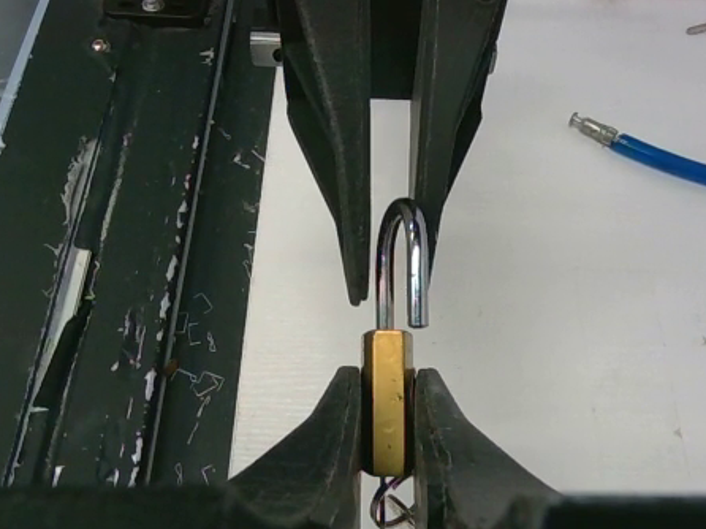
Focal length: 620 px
the open shackle at (415,262) distance from lens - 15.6 cm
the surface at (493,34) depth value - 16.2 cm
the surface at (358,30) range from camera - 15.0 cm
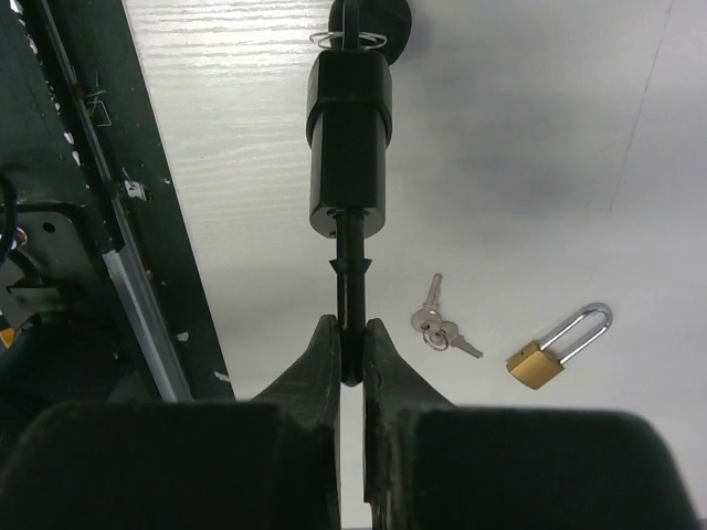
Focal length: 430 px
the black cylinder lock at (348,144) distance from lens - 12.5 cm
the brass padlock at (552,351) depth value - 29.3 cm
the surface at (339,226) range from camera - 13.1 cm
